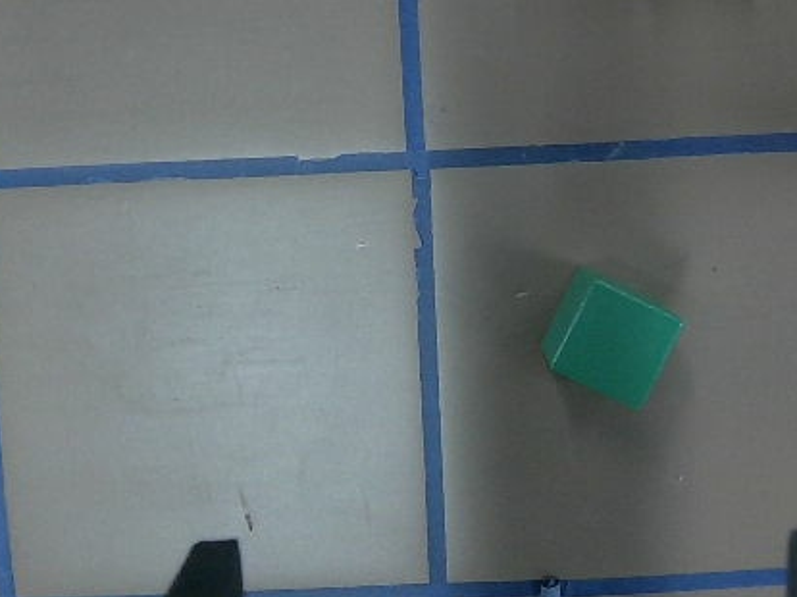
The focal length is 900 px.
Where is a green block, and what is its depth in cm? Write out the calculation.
Pixel: (611, 341)
Opposite edges: (556, 312), (663, 366)
Span in the image = √((663 - 556)² + (366 - 312)²) = 120 px
Actual span ≈ 6.0 cm
Depth = focal length × actual span / span in the image = 900 × 6.0 / 120 = 45.0 cm
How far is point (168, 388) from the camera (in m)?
0.500
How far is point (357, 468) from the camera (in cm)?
50.7
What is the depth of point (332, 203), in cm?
48.2
